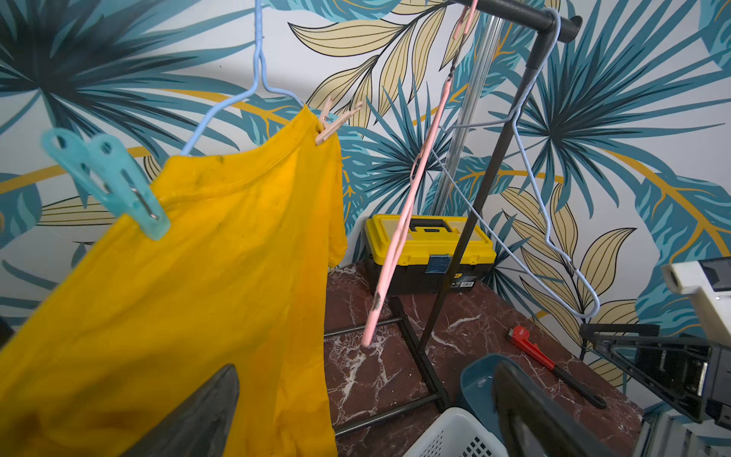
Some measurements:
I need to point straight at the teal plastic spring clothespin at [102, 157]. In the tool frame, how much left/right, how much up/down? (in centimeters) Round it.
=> 10 centimeters to the left, then 7 centimeters up
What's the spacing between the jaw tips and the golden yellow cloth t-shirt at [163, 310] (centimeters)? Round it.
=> 11 centimeters
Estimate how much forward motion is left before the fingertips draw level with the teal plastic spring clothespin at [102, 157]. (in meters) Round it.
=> 0.04 meters
